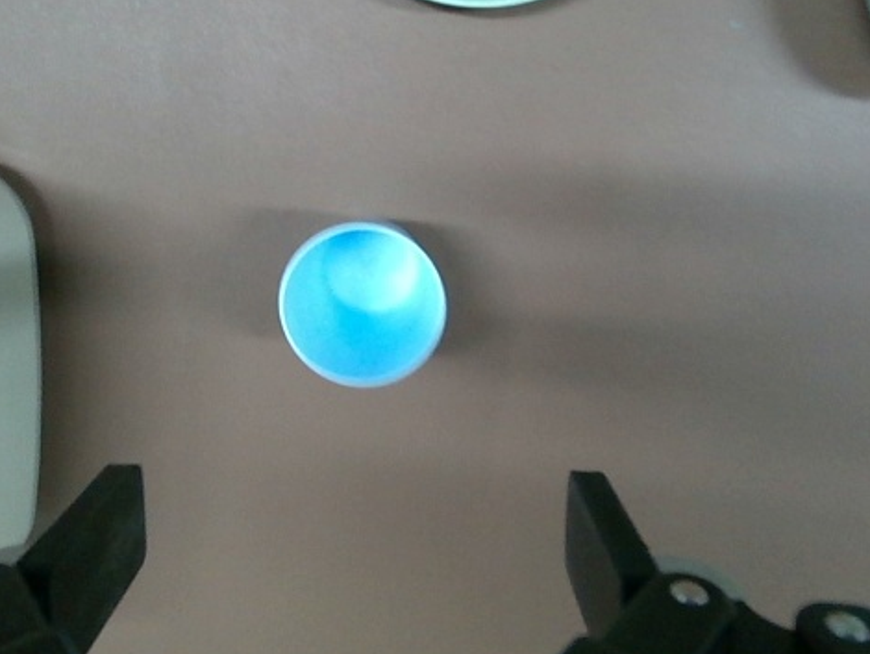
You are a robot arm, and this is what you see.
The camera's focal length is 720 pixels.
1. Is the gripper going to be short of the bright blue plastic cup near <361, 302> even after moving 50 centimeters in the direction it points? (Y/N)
N
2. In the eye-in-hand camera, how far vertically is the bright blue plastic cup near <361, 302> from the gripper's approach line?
up 0.3 centimeters
